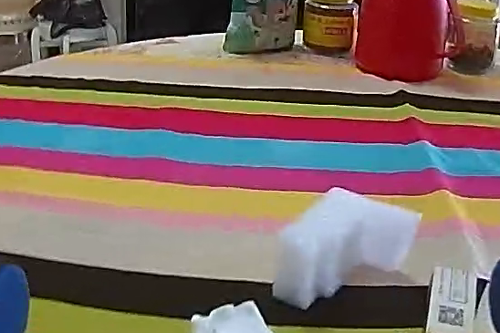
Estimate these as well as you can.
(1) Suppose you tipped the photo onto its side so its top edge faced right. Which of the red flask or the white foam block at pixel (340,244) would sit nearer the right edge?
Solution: The red flask
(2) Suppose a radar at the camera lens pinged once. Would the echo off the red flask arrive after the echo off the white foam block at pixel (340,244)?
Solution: Yes
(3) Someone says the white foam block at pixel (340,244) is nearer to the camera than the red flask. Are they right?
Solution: Yes
